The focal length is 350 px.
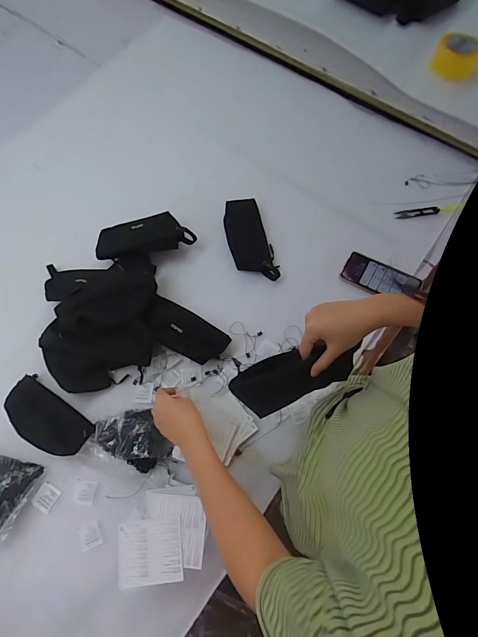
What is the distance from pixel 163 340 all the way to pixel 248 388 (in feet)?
0.810

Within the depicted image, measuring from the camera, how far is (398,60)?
0.902 meters

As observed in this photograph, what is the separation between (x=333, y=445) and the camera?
1.501 feet

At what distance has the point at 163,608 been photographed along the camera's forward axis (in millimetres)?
594

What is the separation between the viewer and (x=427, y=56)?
2.925ft

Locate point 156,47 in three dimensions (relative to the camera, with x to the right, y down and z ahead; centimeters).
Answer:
(-28.1, -92.2, 120.6)

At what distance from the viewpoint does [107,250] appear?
30.92 inches

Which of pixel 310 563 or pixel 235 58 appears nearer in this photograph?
pixel 310 563

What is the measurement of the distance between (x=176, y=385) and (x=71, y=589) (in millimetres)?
384

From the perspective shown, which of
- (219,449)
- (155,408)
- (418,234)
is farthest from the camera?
(418,234)

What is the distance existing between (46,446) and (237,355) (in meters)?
0.402

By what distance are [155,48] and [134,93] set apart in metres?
0.157

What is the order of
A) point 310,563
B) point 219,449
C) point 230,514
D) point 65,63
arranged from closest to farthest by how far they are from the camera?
point 310,563
point 230,514
point 219,449
point 65,63

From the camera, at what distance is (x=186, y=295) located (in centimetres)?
81.9

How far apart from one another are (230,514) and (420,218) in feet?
2.519

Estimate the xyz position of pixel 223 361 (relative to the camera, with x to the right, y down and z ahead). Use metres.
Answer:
(-0.033, 0.089, 0.738)

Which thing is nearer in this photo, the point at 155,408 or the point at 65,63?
the point at 155,408

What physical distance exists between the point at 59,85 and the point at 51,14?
0.250 meters

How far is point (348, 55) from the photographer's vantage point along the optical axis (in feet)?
3.034

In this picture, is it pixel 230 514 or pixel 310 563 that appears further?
pixel 230 514

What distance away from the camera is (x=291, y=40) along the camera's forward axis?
0.986 metres

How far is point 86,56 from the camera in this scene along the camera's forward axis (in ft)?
3.937

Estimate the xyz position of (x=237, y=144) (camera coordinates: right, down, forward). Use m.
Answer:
(-0.005, -0.601, 1.225)
